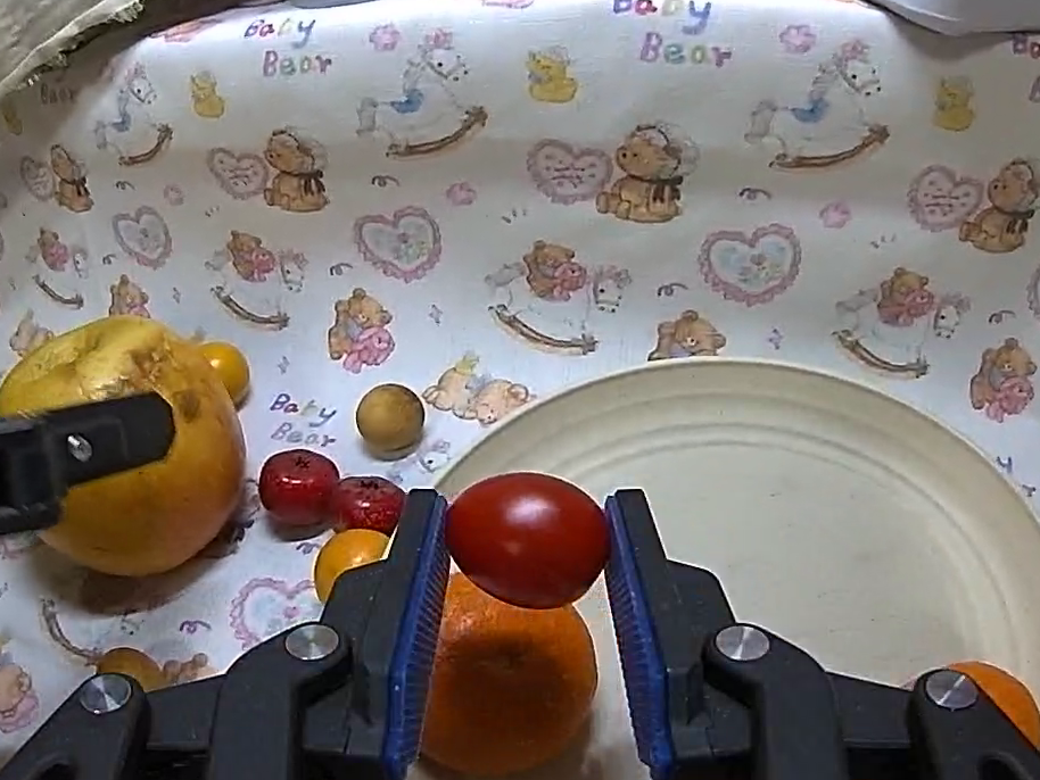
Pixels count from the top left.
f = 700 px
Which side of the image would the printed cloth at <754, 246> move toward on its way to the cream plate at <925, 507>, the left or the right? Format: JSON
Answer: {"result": "right"}
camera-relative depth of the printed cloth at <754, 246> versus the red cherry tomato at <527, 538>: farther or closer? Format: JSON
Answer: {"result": "farther"}
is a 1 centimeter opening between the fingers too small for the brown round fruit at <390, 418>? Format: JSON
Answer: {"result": true}
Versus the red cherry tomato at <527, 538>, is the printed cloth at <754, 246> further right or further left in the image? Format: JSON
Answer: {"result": "right"}
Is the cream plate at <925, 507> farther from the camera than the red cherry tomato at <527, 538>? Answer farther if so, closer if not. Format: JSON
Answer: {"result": "farther"}
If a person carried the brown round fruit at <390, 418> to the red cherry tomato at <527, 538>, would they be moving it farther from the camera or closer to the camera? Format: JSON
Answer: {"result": "closer"}
